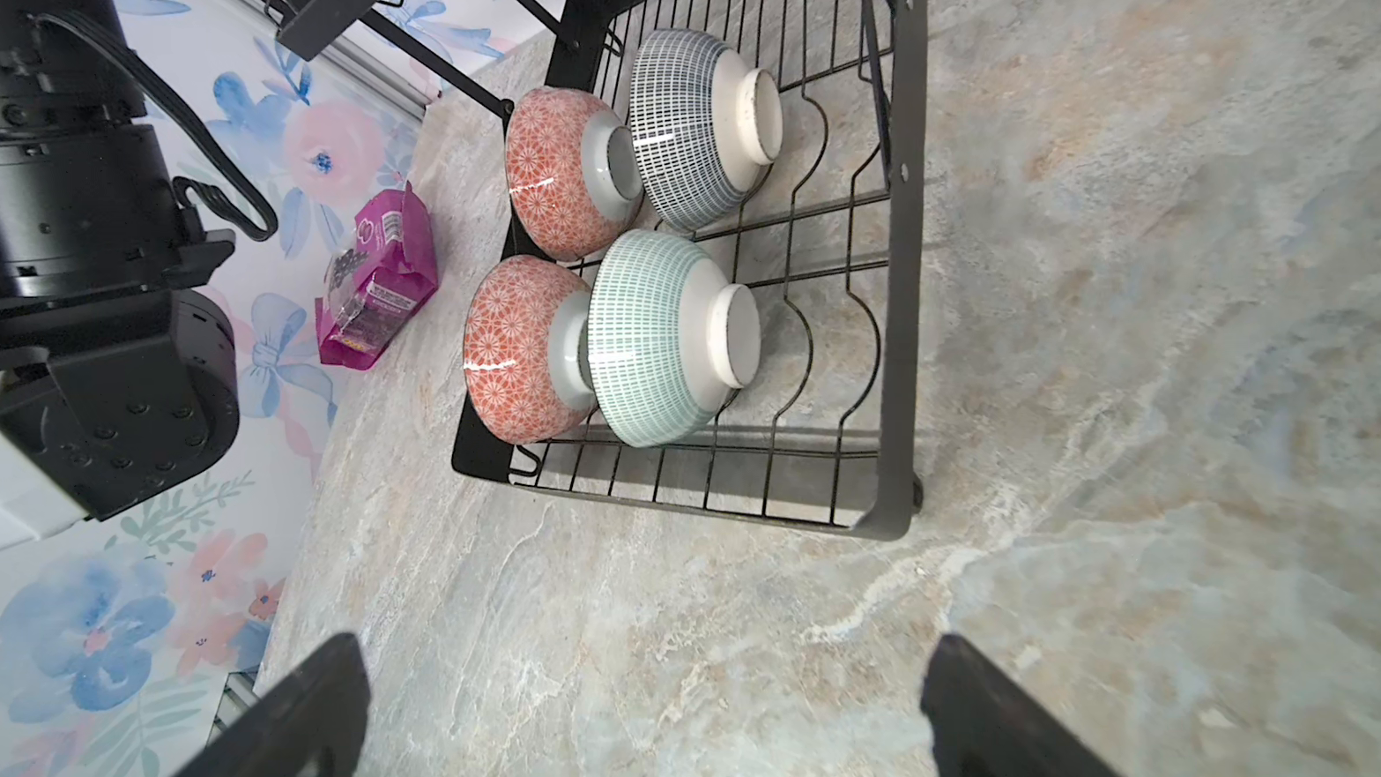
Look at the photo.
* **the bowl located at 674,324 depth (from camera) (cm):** 29
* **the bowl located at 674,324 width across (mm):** 91
